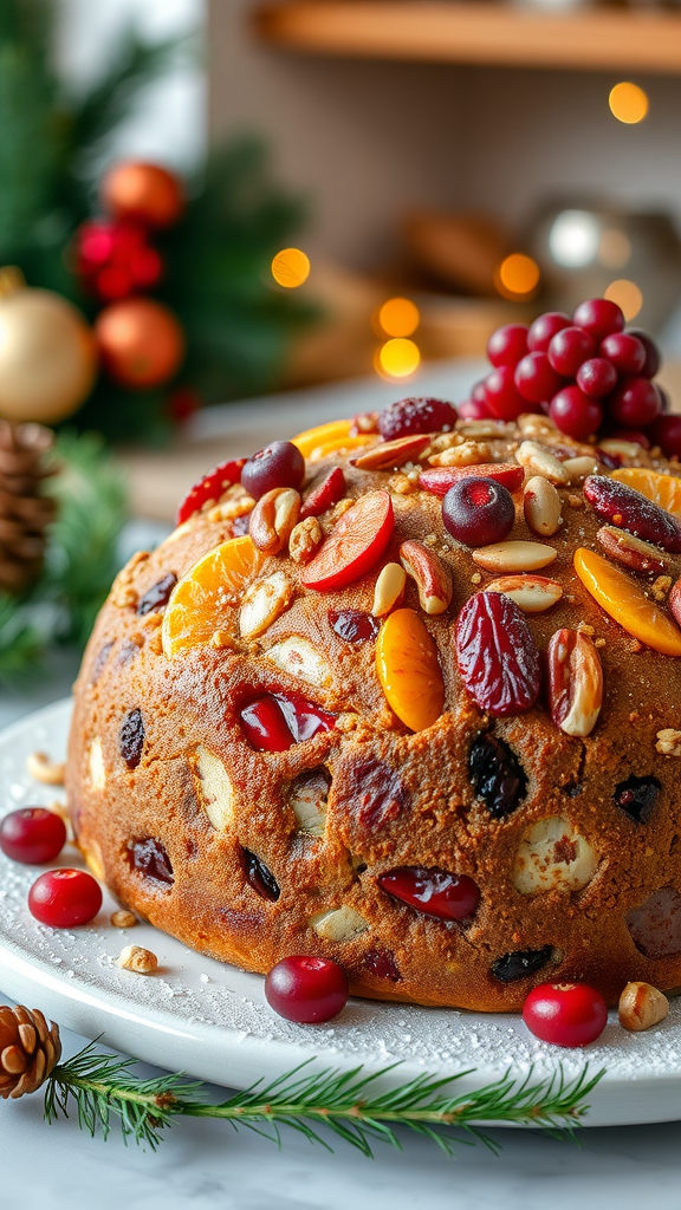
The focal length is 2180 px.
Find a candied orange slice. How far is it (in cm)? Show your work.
Position in the image: (209, 594)
Opposite edges: (163, 651), (251, 542)
Apparent span = √((251 - 163)² + (651 - 542)²) = 140 px
Physical span ≈ 4.1 cm
Distance from the camera = focal length × physical span / apparent span = 2180 × 4.1 / 140 = 63.8 cm
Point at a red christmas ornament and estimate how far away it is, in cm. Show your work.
Position in the image: (140, 343)
Opposite edges: (110, 305), (167, 381)
Apparent span = √((167 - 110)² + (381 - 305)²) = 95 px
Physical span ≈ 5.3 cm
Distance from the camera = focal length × physical span / apparent span = 2180 × 5.3 / 95 = 121.6 cm
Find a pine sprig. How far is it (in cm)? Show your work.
Position in the image: (322, 1106)
Opposite edges: (45, 1097), (583, 1111)
Apparent span = √((583 - 45)² + (1111 - 1097)²) = 538 px
Physical span ≈ 13.7 cm
Distance from the camera = focal length × physical span / apparent span = 2180 × 13.7 / 538 = 55.5 cm
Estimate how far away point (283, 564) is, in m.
0.628
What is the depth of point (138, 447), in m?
1.273
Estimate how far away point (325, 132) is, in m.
1.680
